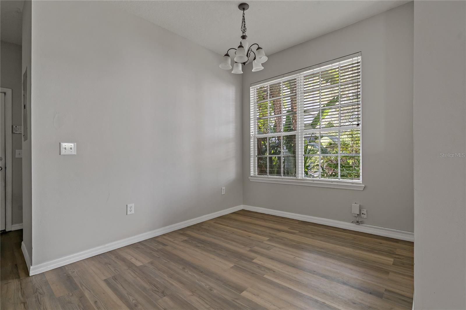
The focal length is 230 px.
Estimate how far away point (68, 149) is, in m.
2.13
